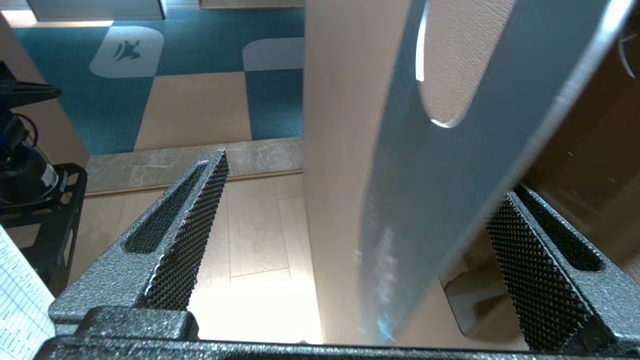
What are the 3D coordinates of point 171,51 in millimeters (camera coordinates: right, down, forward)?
(-997, -871, 2186)

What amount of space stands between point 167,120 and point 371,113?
155.6 centimetres

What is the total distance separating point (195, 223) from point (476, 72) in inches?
6.01

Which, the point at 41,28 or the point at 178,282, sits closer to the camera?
the point at 178,282

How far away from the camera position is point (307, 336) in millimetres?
963

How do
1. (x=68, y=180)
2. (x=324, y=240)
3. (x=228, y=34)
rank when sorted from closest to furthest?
(x=68, y=180)
(x=324, y=240)
(x=228, y=34)

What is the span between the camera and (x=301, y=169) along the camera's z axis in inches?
56.23

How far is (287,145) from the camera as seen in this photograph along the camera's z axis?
1.544m

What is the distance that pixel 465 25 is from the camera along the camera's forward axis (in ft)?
0.560

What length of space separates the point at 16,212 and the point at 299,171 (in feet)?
3.195

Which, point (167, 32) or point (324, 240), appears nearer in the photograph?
point (324, 240)

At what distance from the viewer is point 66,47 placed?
2169 millimetres

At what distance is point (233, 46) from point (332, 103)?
196.8 cm

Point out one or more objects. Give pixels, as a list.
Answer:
- sign [450, 165]

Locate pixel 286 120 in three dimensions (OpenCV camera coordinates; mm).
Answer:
(-169, -312, 1698)

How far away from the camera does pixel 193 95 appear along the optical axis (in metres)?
1.828

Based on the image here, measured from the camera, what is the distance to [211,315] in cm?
99.9

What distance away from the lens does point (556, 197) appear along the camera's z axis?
0.109 m
